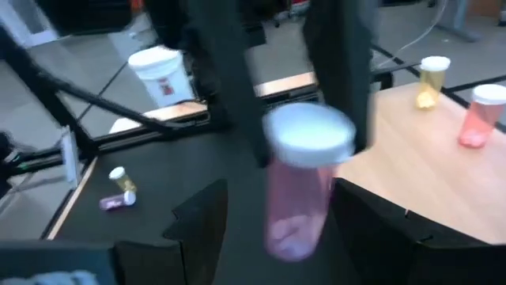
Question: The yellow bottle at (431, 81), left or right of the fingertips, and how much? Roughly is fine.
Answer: Should be 20 cm to the right.

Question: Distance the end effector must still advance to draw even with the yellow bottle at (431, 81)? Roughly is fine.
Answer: 22 cm ahead.

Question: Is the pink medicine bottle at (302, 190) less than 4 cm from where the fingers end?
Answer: Yes.

